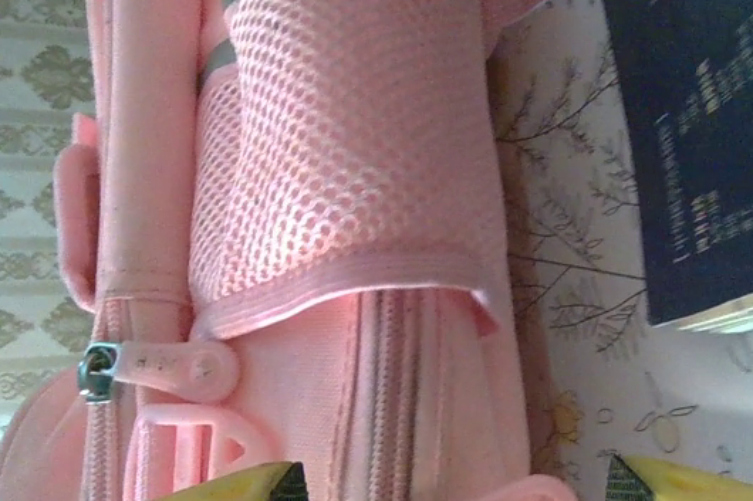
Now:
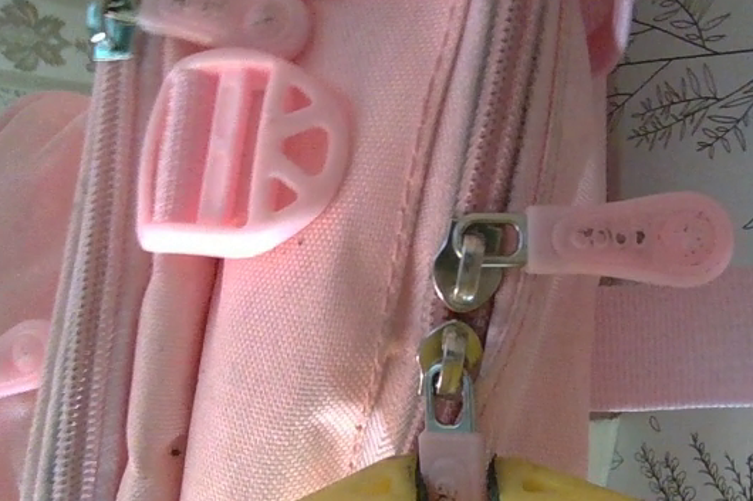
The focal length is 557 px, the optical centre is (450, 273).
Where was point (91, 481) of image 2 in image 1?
out of view
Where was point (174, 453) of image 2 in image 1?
out of view
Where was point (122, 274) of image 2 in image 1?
out of view
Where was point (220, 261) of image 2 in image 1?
out of view
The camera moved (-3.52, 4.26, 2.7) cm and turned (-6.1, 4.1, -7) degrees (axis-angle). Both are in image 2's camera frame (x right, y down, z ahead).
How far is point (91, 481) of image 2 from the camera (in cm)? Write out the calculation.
Same point in image 1: out of view, so can't triangulate
Depth ≈ 10.2 cm
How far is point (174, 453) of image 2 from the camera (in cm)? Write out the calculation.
Same point in image 1: out of view, so can't triangulate
Depth ≈ 10.7 cm
